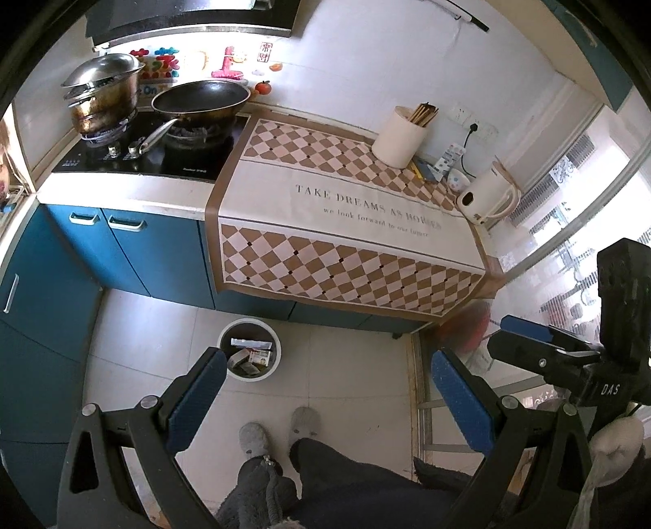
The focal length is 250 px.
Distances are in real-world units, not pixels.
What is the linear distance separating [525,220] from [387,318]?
2.629 ft

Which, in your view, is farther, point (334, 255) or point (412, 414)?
point (412, 414)

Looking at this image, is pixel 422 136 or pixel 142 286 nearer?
pixel 422 136

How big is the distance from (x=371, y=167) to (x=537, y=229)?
72.6cm

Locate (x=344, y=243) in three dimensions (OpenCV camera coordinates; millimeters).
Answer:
(40, -79, 603)

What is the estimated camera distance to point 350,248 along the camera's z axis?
616 millimetres

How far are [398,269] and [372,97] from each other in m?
0.649

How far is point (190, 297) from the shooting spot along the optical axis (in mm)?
981

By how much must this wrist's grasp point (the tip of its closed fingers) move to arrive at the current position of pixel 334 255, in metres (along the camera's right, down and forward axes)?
(0.018, -0.088, 0.507)

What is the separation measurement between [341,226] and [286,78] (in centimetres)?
62.0

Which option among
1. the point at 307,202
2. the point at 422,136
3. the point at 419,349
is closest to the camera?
the point at 307,202

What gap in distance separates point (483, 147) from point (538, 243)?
1.610ft

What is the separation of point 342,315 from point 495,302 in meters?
0.723

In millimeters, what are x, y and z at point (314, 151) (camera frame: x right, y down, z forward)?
(-43, -408, 743)

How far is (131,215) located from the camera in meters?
0.505

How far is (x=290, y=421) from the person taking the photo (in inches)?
40.43

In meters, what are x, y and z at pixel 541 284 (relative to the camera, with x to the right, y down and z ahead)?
(0.844, 0.034, 0.714)

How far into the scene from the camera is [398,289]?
777 mm

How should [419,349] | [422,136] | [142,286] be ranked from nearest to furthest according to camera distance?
[422,136]
[142,286]
[419,349]

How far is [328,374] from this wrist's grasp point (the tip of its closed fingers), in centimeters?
116.8

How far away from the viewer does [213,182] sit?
0.550 m

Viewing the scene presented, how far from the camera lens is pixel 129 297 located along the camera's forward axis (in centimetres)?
106.6

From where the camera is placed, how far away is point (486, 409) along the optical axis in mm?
64

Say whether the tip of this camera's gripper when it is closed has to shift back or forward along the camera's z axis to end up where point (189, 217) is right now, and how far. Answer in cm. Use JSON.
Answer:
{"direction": "forward", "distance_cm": 38.8}

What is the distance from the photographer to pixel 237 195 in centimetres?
55.3

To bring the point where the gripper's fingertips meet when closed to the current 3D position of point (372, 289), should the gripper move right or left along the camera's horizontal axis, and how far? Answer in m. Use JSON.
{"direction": "right", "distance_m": 0.142}

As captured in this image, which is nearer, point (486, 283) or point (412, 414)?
point (486, 283)
